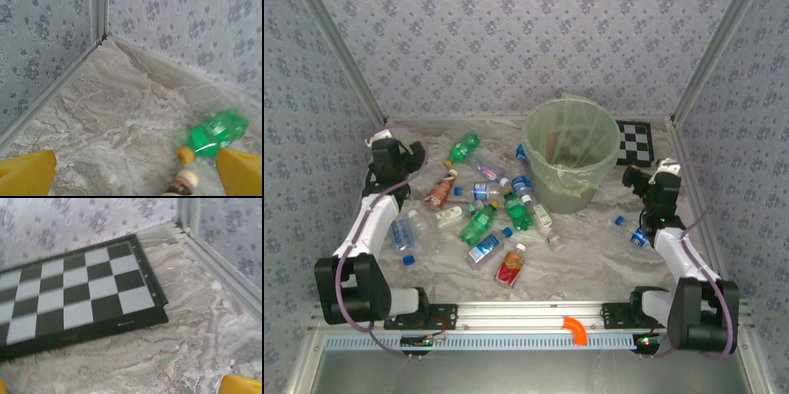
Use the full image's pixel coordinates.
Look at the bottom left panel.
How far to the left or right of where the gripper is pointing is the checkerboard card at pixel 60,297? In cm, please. left: 7.5 cm
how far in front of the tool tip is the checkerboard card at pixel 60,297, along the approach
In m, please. around 0.229 m
